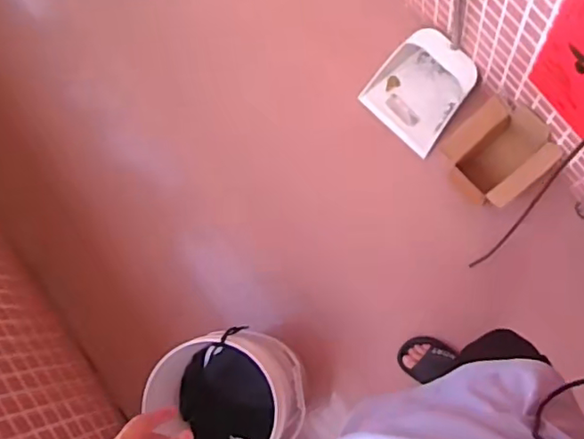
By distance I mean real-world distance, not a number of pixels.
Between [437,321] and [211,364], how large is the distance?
680mm

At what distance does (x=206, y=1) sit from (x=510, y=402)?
217.2cm

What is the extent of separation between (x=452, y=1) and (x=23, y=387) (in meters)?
1.362

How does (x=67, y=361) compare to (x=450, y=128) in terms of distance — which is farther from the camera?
(x=67, y=361)

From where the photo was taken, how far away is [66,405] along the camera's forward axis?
5.015 feet

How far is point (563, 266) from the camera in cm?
141.0

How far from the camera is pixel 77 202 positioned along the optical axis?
6.650 feet

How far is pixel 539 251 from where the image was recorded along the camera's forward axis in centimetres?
146.0

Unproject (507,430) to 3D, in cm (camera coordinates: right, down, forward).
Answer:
(17.9, 17.5, 46.4)

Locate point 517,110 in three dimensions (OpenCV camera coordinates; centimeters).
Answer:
(56.6, -27.2, 143.0)

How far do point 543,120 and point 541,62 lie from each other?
212mm

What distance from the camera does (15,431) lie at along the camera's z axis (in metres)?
1.321

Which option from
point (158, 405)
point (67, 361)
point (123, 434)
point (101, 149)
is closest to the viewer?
point (123, 434)

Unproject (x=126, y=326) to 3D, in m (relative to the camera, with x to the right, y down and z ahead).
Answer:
(-0.515, 0.338, 1.888)

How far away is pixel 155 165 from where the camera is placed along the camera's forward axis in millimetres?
2301

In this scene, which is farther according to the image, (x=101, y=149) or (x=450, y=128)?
(x=101, y=149)

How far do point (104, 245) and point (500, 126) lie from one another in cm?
129.4

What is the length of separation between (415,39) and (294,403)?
991mm

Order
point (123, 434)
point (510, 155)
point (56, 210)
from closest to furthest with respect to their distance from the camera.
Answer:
point (123, 434) < point (510, 155) < point (56, 210)

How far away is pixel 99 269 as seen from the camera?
192.6 cm

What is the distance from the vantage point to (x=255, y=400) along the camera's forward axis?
1386 mm

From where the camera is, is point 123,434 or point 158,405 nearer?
point 123,434

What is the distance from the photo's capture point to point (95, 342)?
1803 millimetres
